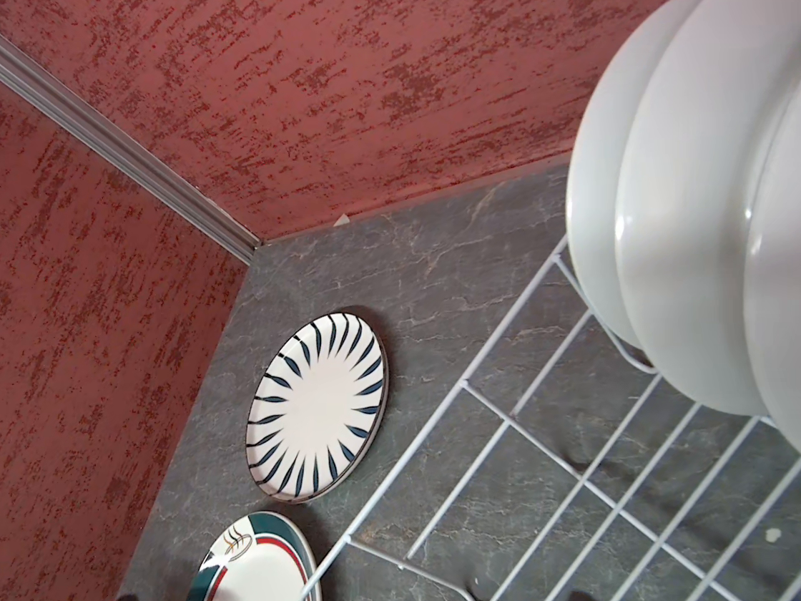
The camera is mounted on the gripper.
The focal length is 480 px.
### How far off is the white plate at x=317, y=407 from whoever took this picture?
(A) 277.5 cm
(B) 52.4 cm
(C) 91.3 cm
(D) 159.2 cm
(B)

